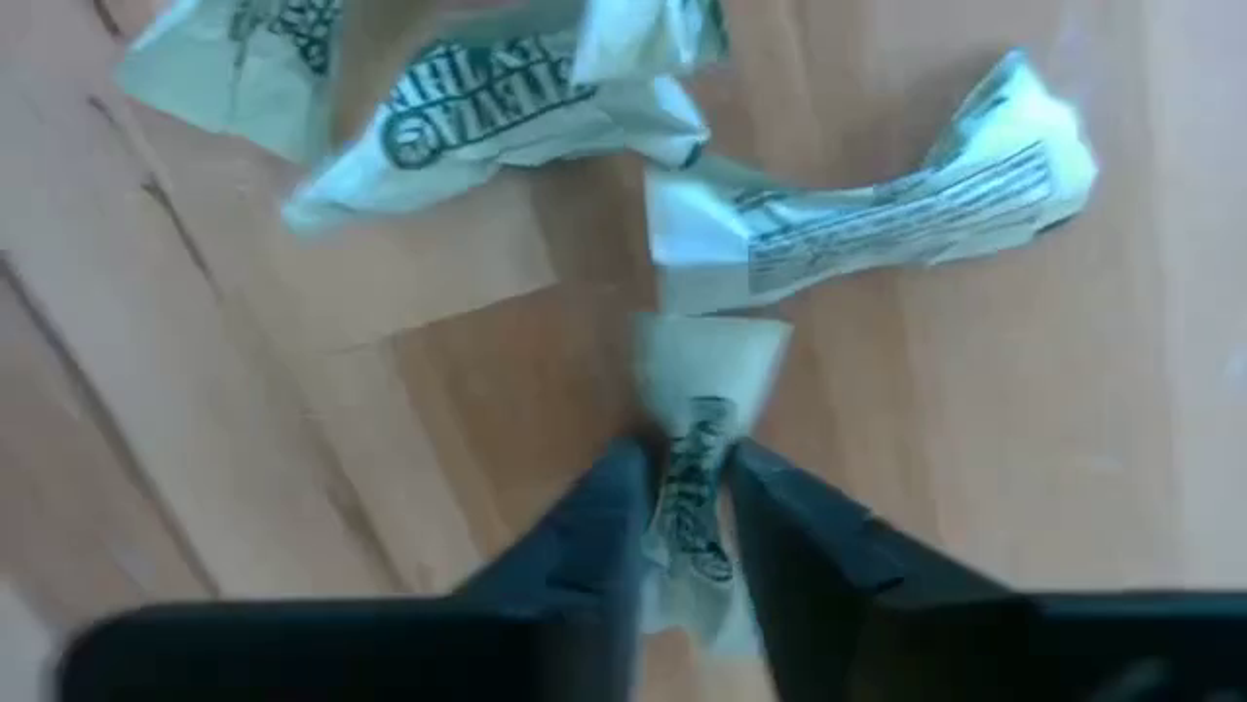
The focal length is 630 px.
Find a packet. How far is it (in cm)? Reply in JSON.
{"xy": [751, 236], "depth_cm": 8.7}
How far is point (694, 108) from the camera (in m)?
0.082
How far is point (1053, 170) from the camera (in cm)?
8.4
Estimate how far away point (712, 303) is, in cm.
9.3
